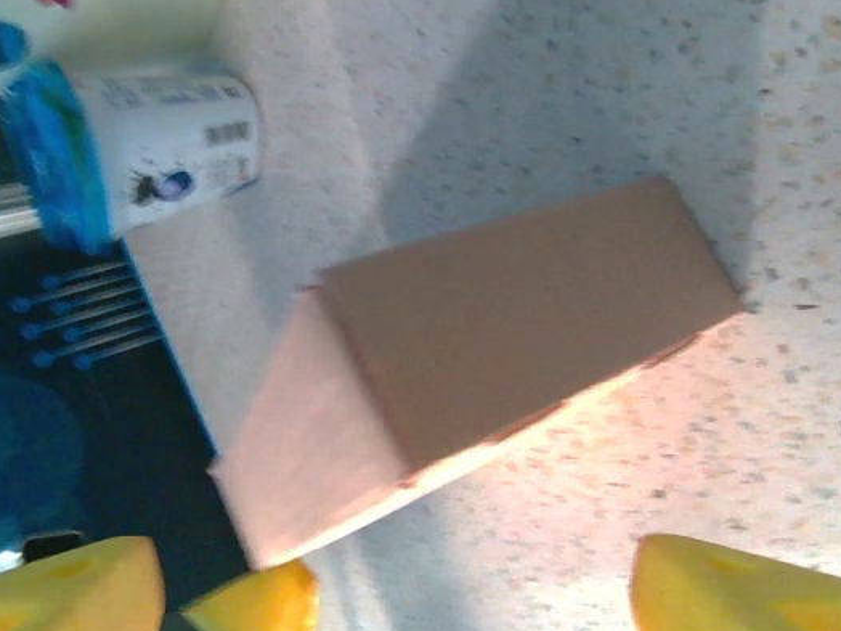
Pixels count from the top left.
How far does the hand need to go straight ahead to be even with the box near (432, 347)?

1.4 in

